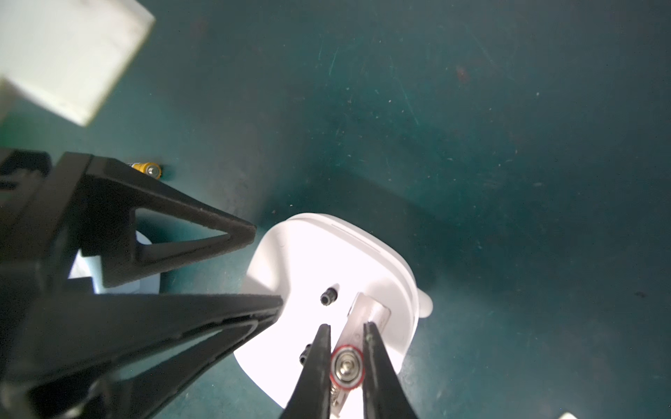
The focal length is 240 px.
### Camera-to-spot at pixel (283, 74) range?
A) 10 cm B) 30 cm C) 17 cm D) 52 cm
C)

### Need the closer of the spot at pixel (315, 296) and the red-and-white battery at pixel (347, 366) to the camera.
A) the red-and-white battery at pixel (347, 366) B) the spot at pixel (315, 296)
A)

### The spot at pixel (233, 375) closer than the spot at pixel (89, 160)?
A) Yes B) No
B)

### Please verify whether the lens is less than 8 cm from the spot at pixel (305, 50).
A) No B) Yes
A)

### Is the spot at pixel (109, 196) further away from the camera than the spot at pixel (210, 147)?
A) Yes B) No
B)

